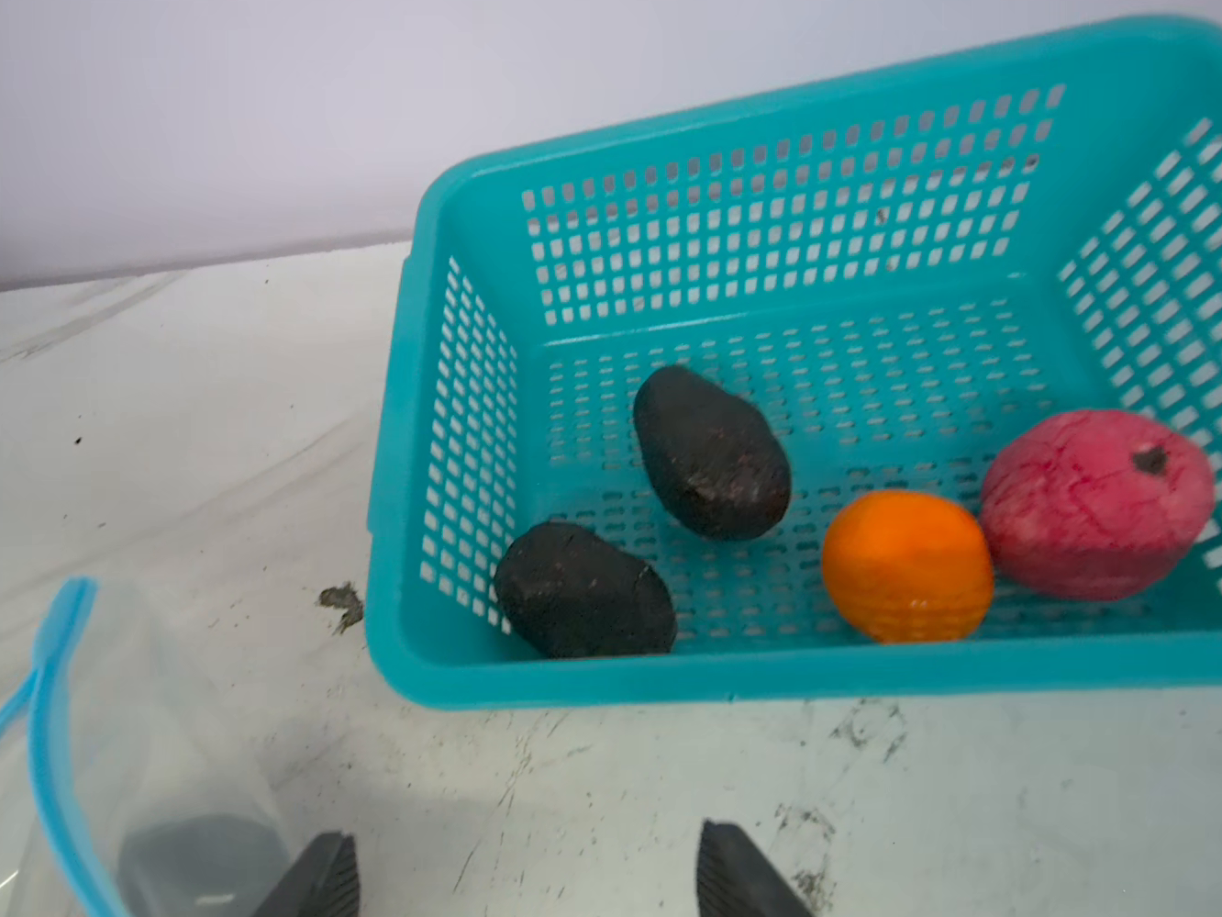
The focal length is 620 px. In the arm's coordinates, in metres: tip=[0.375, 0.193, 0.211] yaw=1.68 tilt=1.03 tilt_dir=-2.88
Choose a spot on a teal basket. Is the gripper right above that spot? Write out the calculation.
Teal basket: at (962, 244)
Where the gripper would land: (625, 883)
Gap right in the image ≈ 0.206 m
Gap up in the image ≈ 0.271 m
Image right, in the arm's axes = (cos(yaw), sin(yaw)) = (cos(1.68), sin(1.68)) = (-0.109, 0.994)
Image up, in the arm's axes = (-sin(yaw), cos(yaw)) = (-0.994, -0.109)
Move = gap right × image right + gap up × image up = 0.206 × (-0.109, 0.994) + 0.271 × (-0.994, -0.109) = (-0.292, 0.175) m
New position = tip + move = (0.375, 0.193) + (-0.292, 0.175) = (0.083, 0.368) m
Length of the move = √((-0.292)² + 0.175²) = 0.340 m
Lined up (within 0.02 m)? 0.340 ≥ 0.02, so no
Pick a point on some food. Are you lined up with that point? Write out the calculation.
Food: at (1103, 486)
Where the gripper would land: (625, 883)
Gap right in the image ≈ 0.188 m
Gap up in the image ≈ 0.114 m
Image right, in the arm's axes = (cos(yaw), sin(yaw)) = (cos(1.68), sin(1.68)) = (-0.109, 0.994)
Image up, in the arm's axes = (-sin(yaw), cos(yaw)) = (-0.994, -0.109)
Move = gap right × image right + gap up × image up = 0.188 × (-0.109, 0.994) + 0.114 × (-0.994, -0.109) = (-0.134, 0.174) m
New position = tip + move = (0.375, 0.193) + (-0.134, 0.174) = (0.241, 0.367) m
Length of the move = √((-0.134)² + 0.174²) = 0.220 m
Lined up (within 0.02 m)? 0.220 ≥ 0.02, so no
